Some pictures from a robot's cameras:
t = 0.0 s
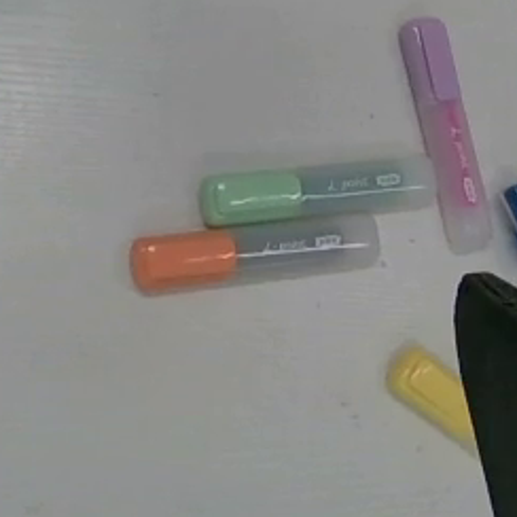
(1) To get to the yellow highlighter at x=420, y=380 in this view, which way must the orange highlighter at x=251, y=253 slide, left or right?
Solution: right
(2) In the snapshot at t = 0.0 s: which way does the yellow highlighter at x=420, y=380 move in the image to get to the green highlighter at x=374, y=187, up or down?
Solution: up
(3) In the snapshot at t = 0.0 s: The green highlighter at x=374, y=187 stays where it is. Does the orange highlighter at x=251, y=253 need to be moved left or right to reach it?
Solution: right
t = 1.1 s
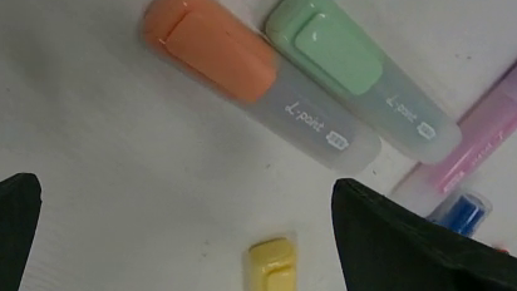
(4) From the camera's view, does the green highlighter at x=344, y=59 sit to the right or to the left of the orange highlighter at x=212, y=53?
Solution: right
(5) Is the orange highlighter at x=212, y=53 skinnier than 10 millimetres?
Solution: no
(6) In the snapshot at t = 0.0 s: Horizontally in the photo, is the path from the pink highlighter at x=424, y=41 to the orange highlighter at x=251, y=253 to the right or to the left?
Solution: left
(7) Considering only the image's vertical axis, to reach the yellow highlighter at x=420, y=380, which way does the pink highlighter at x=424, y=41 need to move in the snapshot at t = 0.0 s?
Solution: down
